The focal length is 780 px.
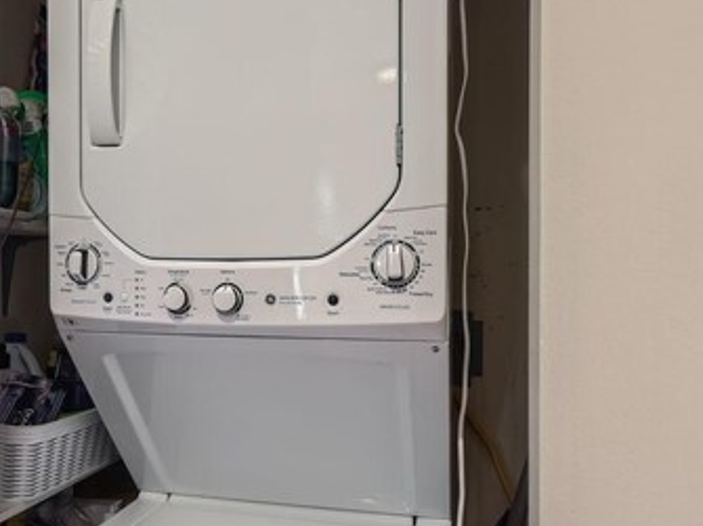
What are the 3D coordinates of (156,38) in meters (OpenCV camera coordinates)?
(-0.39, -0.45, 1.52)

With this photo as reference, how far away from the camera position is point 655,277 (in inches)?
32.7

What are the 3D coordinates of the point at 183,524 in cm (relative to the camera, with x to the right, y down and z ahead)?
(-37, 58, 170)

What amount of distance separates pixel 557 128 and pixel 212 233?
81cm

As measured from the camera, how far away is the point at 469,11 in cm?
211

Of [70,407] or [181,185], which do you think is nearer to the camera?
[181,185]

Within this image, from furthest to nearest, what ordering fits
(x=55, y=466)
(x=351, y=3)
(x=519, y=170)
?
1. (x=519, y=170)
2. (x=55, y=466)
3. (x=351, y=3)

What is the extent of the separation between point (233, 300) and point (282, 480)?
0.50 meters

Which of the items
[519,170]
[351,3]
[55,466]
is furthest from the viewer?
[519,170]

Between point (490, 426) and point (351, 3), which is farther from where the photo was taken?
point (490, 426)

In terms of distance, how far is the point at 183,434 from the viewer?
1723 mm

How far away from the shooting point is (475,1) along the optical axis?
6.95 ft

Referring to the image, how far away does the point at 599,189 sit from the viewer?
0.84m

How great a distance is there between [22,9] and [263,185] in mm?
1142

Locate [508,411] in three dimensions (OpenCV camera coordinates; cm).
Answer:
(40, 39, 214)

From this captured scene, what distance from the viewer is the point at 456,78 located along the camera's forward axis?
1.73 metres

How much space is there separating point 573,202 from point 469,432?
139 centimetres

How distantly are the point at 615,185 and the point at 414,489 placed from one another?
1050mm

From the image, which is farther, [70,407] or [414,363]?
[70,407]

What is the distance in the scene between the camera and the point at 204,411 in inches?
66.1

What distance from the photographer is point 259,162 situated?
147 cm

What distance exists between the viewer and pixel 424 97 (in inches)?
55.4

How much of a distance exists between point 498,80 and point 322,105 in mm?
828
